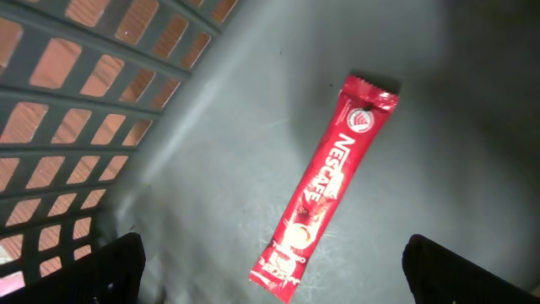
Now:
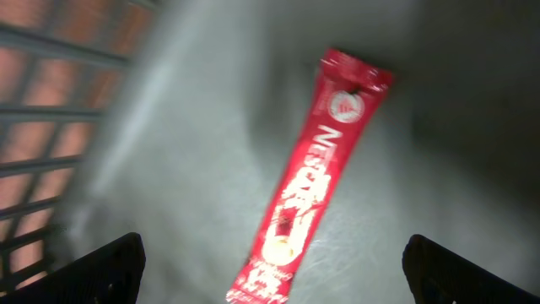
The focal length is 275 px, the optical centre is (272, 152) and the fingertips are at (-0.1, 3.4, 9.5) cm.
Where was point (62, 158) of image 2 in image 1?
[118, 147]
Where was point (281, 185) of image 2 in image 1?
[304, 180]
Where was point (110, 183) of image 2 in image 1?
[159, 171]
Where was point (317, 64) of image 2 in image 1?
[344, 83]
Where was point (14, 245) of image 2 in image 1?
[71, 217]
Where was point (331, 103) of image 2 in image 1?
[349, 116]
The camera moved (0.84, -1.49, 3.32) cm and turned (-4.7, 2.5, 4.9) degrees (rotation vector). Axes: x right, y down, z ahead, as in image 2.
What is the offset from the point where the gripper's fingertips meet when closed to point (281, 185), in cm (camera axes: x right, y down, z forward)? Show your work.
Match in image 1: (304, 180)
Lens distortion: small
Without the rotation = (304, 180) rotated by (4.7, -2.5, -4.9) degrees = (293, 155)
Parallax in y = 155 - 185 = -30 px
Pixels from centre = 155 - 152 = 3 px
Depth = (focal length × move down - pixels from centre × move ahead) / parallax = (275 × (-1.49) - 3 × 3.32) / (-30) = (-409.75 - 9.96) / (-30) = -419.71 / (-30) = 14.0 cm
Right of the camera = (x - centre x) × depth / focal length = (281 - 272) × 14.0 / 275 = 0.5 cm
Down from the camera = (y - centre y) × depth / focal length = (185 - 152) × 14.0 / 275 = 1.7 cm
From the fingertips = (right, down, depth) - fingertips = (0.5, 1.7, 14.0) - (-0.1, 3.4, 9.5) = (0.6, -1.7, 4.5) cm
Would the fingertips close on that exact spot? no
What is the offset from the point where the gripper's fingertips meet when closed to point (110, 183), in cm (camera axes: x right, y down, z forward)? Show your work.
Match in image 1: (159, 171)
Lens distortion: small
Without the rotation = (159, 171) rotated by (4.7, -2.5, -4.9) degrees = (146, 159)
Parallax in x = 146 - 110 = 36 px
Pixels from centre = 146 - 272 = -126 px
Depth = (focal length × move right - pixels from centre × move ahead) / parallax = (275 × 0.84 - (-126) × 3.32) / 36 = (231 - (-418.32)) / 36 = 649.32 / 36 = 18.0 cm
Right of the camera = (x - centre x) × depth / focal length = (110 - 272) × 18.0 / 275 = -10.6 cm
Down from the camera = (y - centre y) × depth / focal length = (183 - 152) × 18.0 / 275 = 2.0 cm
From the fingertips = (right, down, depth) - fingertips = (-10.6, 2.0, 18.0) - (-0.1, 3.4, 9.5) = (-10.5, -1.4, 8.5) cm
Would the fingertips close on that exact spot? no
